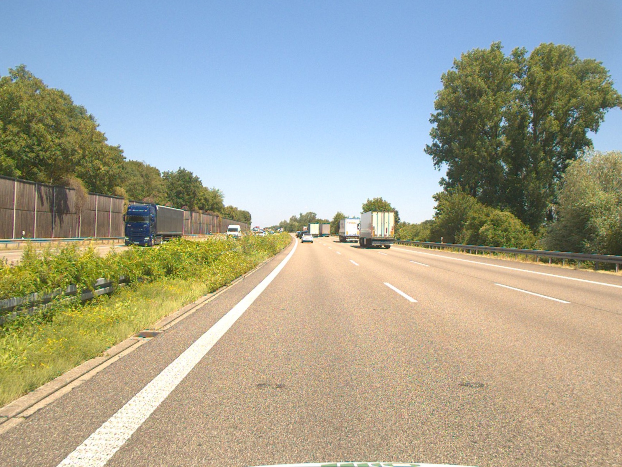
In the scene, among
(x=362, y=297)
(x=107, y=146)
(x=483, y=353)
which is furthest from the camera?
(x=107, y=146)

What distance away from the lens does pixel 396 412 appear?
545 centimetres

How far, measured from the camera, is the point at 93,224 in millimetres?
71998

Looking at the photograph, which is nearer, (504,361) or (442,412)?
(442,412)

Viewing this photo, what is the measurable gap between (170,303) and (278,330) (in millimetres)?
3046

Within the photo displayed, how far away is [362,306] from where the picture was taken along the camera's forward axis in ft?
44.9

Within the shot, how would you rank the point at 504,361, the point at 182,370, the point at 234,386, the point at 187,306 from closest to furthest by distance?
the point at 234,386 → the point at 182,370 → the point at 504,361 → the point at 187,306

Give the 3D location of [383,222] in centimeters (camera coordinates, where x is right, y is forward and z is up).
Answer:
(787, 6761, 114)

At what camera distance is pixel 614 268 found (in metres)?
28.5

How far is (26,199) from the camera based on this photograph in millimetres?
54460

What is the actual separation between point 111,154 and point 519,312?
71198mm

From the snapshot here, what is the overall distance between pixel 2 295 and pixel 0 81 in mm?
52931

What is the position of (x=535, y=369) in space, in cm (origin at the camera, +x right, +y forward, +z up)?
(266, 736, -154)

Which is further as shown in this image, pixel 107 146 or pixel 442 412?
pixel 107 146

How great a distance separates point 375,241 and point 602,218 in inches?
1323

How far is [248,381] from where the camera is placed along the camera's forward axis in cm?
675

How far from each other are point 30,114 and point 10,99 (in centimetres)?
202

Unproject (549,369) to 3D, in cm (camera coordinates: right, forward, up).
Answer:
(284, 737, -154)

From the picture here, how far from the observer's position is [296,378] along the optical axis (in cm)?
685

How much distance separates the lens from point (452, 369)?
24.1ft

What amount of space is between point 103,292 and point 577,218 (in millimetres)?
33293

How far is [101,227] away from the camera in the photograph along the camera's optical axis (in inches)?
2917
